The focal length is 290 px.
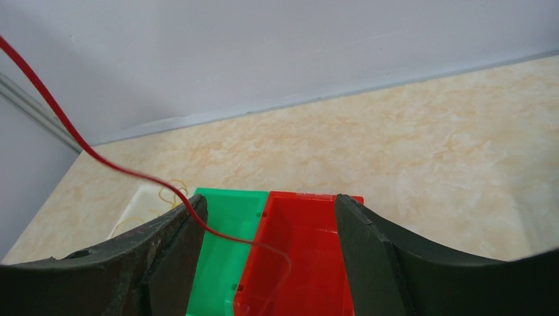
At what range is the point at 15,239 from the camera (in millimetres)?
657

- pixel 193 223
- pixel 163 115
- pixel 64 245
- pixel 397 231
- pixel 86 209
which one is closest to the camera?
pixel 397 231

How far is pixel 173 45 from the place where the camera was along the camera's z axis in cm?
56.3

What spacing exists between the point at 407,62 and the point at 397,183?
0.858 feet

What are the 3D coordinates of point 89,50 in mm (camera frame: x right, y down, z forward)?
(-400, -232, 595)

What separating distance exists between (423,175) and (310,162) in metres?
0.174

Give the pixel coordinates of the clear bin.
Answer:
(138, 207)

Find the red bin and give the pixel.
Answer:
(299, 264)

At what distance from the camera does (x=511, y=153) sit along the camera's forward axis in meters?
0.377

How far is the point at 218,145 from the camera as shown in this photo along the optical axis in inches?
23.66

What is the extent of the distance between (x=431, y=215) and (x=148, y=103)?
644 millimetres

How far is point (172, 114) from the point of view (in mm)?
710

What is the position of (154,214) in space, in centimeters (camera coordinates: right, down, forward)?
(-19.8, 8.7, 45.0)

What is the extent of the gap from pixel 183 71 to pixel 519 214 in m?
0.615

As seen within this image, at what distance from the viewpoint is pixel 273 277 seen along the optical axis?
0.359 meters

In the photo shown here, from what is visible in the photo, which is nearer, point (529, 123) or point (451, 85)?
point (529, 123)

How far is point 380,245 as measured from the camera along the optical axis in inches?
3.46

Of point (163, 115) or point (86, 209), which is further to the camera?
point (163, 115)

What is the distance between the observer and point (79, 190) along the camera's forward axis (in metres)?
0.672
